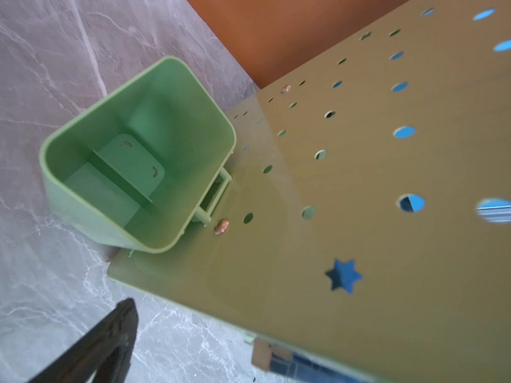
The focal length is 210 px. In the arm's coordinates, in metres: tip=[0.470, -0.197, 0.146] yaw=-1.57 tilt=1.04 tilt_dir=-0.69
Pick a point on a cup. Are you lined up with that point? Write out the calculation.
Cup: at (139, 156)
Going straight down, the gripper lands at: (126, 283)
Gap right in the image: about -0.006 m (as if seen from straight overhead; perspective puts the point's pixel right of the landing spot)
Gap up in the image: about 0.102 m
Image right, in the arm's axes = (cos(yaw), sin(yaw)) = (cos(-1.57), sin(-1.57)) = (0.001, -1.000)
Image up, in the arm's axes = (-sin(yaw), cos(yaw)) = (1.000, 0.001)
Move = gap right * image right + gap up * image up = -0.006 * (0.001, -1.000) + 0.102 * (1.000, 0.001) = (0.102, 0.006) m
New position = tip + move = (0.470, -0.197) + (0.102, 0.006) = (0.572, -0.191) m
Distance to move = sqrt(0.102^2 + 0.006^2) = 0.102 m
Lined up (within 0.02 m)? 0.102 >= 0.02, so no
